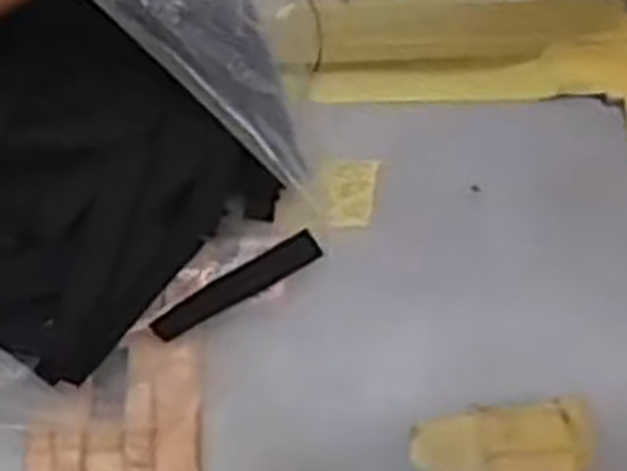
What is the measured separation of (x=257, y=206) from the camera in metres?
0.31

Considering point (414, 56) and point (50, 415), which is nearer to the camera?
point (50, 415)

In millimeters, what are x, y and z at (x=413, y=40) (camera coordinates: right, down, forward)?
(32, -64, 352)

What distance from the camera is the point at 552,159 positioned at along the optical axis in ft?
1.10

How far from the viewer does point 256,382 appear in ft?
0.94

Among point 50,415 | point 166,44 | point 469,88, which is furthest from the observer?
point 469,88

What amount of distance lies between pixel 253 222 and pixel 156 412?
6.4 cm

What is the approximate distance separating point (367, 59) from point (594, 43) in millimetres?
74

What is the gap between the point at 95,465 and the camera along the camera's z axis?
10.78 inches

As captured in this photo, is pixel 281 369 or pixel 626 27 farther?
pixel 626 27

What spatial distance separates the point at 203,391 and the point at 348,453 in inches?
1.68

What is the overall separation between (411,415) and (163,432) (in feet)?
0.22

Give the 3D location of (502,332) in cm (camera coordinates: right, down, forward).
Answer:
(5.3, 2.8, 30.3)

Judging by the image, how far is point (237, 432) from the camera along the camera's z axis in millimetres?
282

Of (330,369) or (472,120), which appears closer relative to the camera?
(330,369)

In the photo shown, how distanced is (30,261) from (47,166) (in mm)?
29

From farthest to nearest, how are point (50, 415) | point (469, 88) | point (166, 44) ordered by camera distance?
1. point (469, 88)
2. point (166, 44)
3. point (50, 415)

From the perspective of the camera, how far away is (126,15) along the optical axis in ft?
1.03

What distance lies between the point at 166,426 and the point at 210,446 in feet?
0.04

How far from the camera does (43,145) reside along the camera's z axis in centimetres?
30.7

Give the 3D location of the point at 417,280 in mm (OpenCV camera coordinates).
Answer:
(30, 13, 308)

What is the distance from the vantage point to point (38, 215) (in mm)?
304

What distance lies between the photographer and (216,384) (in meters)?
0.29
